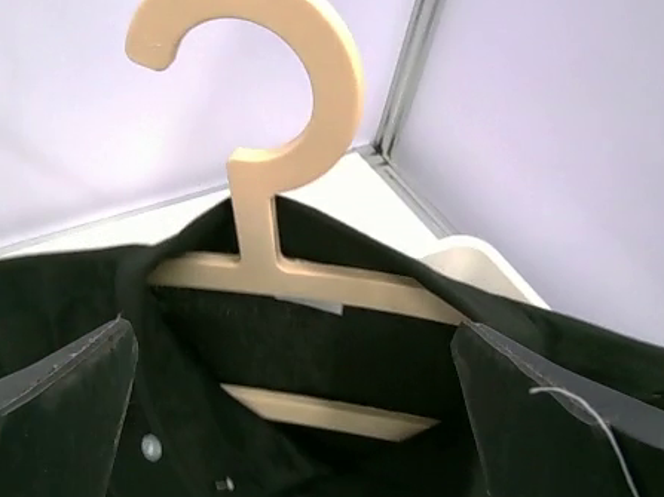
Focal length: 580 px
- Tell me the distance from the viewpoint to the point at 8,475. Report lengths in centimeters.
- approx. 8.0 centimetres
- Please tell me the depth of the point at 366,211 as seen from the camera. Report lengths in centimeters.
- approx. 93.8 centimetres
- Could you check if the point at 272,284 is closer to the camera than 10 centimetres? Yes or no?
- no
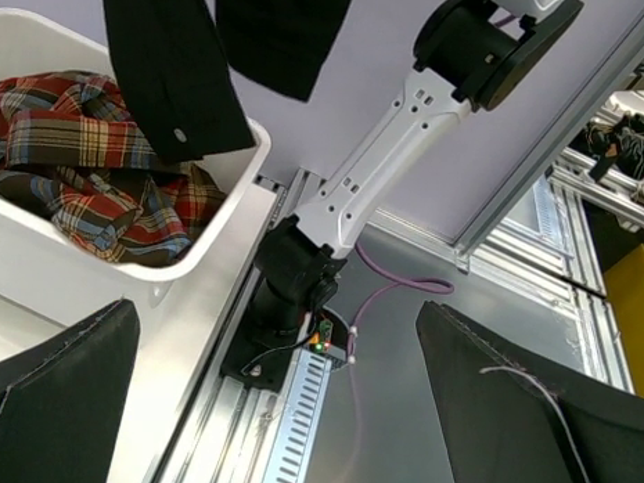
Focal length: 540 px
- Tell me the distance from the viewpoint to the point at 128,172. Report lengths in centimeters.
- approx. 50.5 centimetres
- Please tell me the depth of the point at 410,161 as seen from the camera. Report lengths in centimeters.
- approx. 49.7 centimetres
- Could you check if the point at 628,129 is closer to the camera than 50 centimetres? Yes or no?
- no
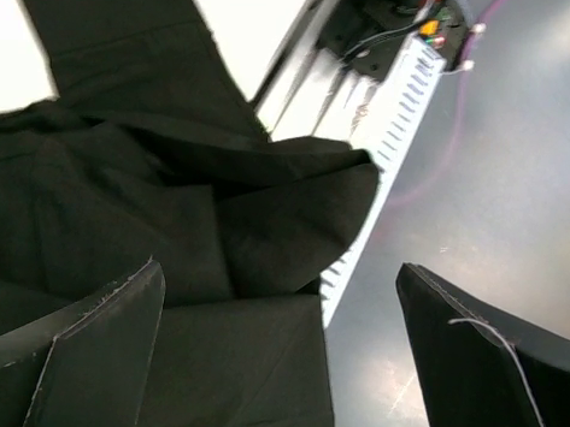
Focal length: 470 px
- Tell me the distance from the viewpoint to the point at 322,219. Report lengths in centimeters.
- approx. 25.4 centimetres
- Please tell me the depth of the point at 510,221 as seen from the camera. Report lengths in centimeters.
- approx. 45.4 centimetres
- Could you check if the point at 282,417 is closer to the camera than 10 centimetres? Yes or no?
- no
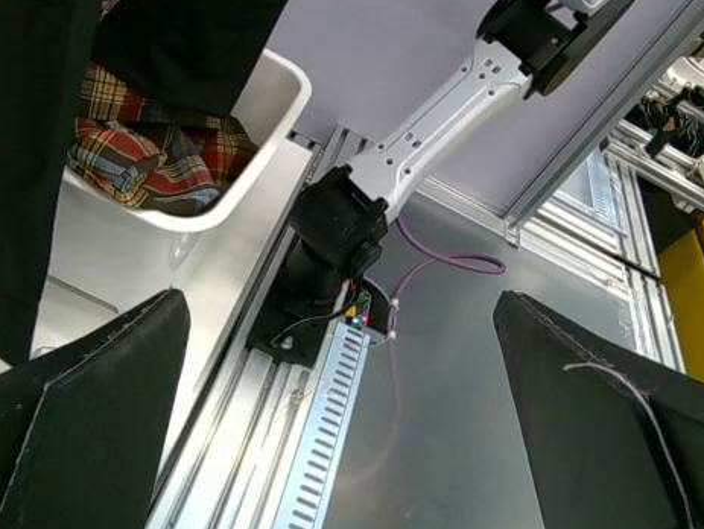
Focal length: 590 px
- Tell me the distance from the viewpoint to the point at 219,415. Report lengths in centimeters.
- approx. 51.3 centimetres
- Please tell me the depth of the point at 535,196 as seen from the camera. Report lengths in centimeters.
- approx. 84.0 centimetres
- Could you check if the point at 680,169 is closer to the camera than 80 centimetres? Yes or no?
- no
